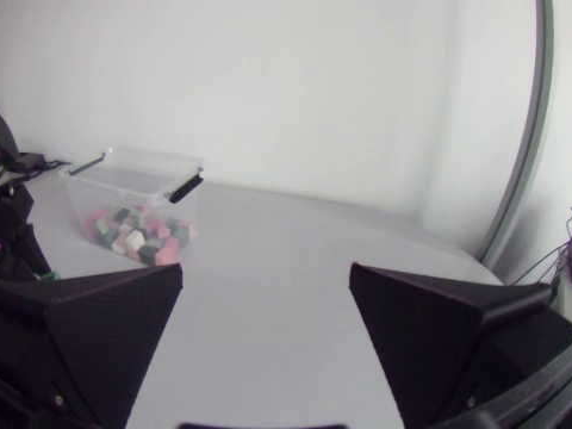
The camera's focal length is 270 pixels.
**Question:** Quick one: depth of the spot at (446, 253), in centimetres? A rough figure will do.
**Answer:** 63 centimetres from the camera.

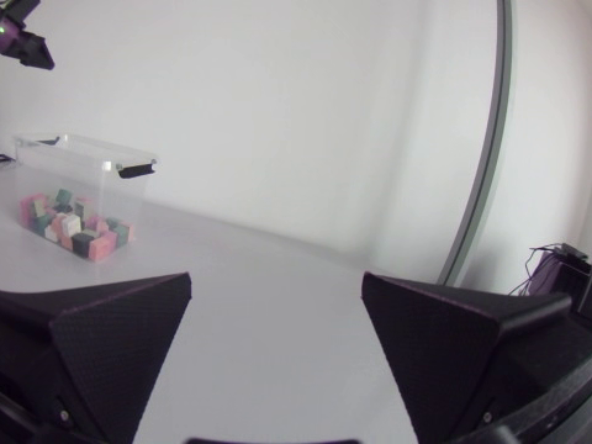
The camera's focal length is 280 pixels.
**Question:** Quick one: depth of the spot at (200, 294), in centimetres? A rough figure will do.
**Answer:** 41 centimetres from the camera.

